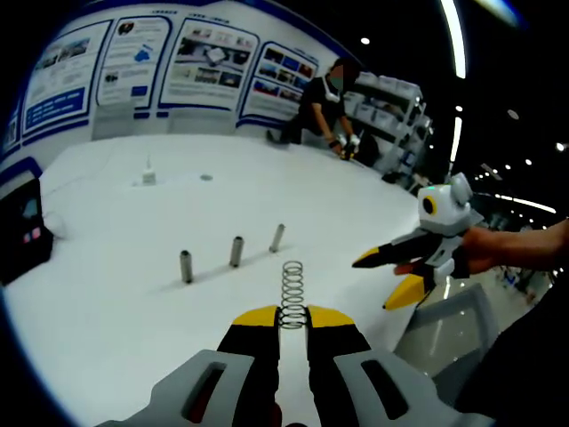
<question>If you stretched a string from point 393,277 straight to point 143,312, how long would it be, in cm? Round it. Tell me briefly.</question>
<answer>Straight-line distance, point 393,277 to point 143,312: 48 centimeters.</answer>
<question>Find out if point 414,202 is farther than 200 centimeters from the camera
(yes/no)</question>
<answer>No.</answer>
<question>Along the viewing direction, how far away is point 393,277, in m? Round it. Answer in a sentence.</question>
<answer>The camera sees point 393,277 at a depth of 0.38 meters.</answer>
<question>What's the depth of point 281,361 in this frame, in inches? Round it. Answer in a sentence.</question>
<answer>The range from the camera to point 281,361 is 7 inches.</answer>
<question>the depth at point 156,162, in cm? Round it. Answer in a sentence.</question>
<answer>Point 156,162 appears at a camera distance of 49 centimeters.</answer>
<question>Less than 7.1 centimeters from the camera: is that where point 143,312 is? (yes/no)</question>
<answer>No.</answer>
